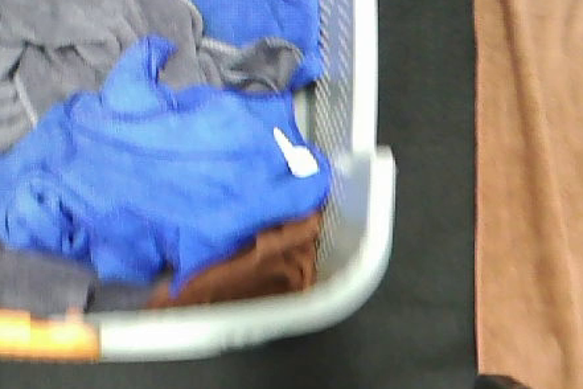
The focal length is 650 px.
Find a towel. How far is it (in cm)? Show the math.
Position in the image: (142, 177)
Edges: (19, 248), (280, 94)
Size in the image = √((280 - 19)² + (248 - 94)²) = 303 px
Real size ≈ 18.5 cm
Distance from the camera = focal length × real size / size in the image = 650 × 18.5 / 303 = 39.7 cm
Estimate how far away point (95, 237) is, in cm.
36.7
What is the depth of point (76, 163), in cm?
38.6
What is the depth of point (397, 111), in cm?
50.9
